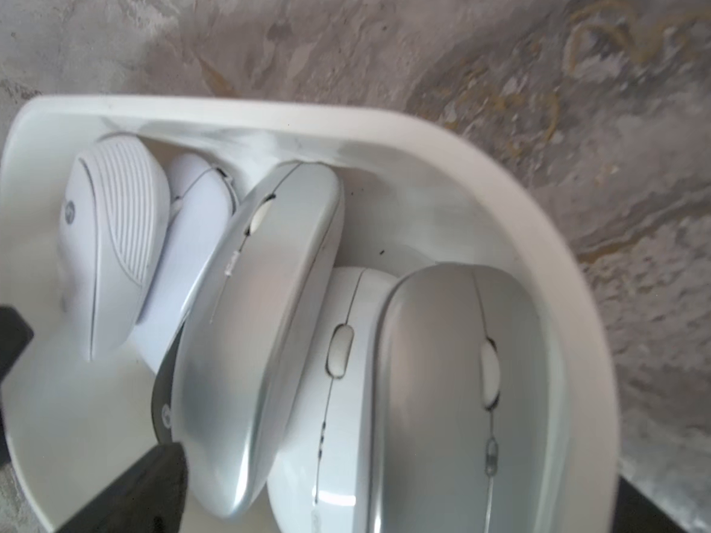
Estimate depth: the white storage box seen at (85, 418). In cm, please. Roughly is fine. 19 cm
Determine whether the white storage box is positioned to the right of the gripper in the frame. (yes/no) no
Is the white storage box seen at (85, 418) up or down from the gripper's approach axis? down
